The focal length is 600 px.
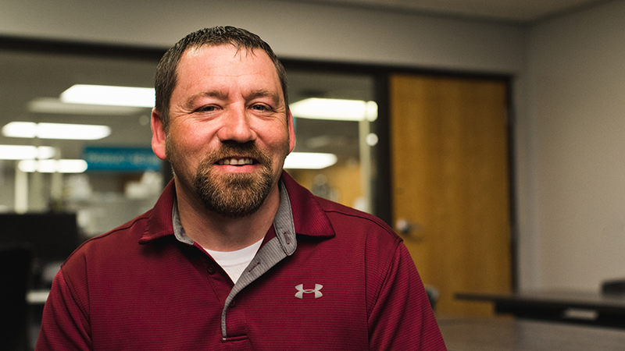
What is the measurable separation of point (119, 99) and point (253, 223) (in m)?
2.87

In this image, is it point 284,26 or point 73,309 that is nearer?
point 73,309

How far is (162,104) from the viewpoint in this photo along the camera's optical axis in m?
1.26

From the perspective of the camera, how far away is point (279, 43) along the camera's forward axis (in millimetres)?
3941

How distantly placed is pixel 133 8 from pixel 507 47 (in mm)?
2797

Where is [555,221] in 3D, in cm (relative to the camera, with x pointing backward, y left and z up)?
(-451, -182, -34)

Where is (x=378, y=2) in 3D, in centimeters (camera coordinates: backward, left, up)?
(-408, -45, 117)

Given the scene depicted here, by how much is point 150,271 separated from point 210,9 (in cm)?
295

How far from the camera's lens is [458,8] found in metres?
4.25

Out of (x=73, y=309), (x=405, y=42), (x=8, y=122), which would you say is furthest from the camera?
(x=405, y=42)

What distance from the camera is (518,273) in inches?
185

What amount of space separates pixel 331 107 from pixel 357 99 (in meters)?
0.21

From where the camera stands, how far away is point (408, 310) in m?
1.12

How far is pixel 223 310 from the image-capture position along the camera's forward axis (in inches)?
42.1

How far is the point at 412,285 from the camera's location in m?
1.15

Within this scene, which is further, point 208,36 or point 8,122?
point 8,122

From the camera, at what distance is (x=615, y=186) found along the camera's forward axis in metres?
4.04

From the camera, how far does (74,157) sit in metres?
3.66

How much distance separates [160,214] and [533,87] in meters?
4.13

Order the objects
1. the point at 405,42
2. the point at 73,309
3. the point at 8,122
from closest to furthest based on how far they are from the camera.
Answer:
the point at 73,309, the point at 8,122, the point at 405,42

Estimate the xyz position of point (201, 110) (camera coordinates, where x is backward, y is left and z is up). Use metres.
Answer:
(-1.17, 0.22, 0.13)

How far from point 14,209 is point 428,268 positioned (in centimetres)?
279
